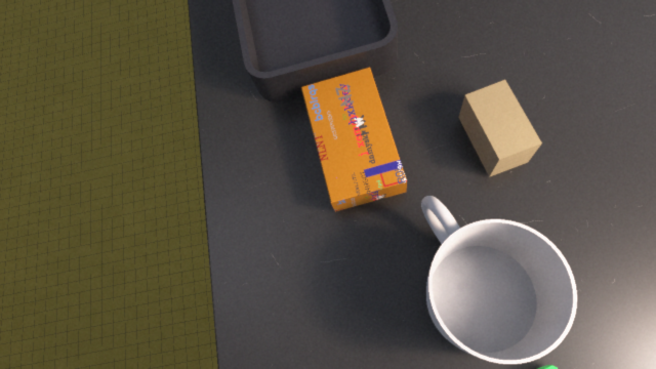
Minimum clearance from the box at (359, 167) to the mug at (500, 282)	2.4 cm
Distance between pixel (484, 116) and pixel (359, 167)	11.2 cm
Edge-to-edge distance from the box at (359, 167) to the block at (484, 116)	6.7 cm
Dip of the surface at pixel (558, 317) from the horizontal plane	88°
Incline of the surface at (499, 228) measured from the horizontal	88°
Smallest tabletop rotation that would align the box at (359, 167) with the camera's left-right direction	76°
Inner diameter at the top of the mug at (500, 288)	9.0 cm
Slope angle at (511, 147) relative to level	1°
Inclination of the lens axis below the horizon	70°
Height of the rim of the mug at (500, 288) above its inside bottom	7.2 cm
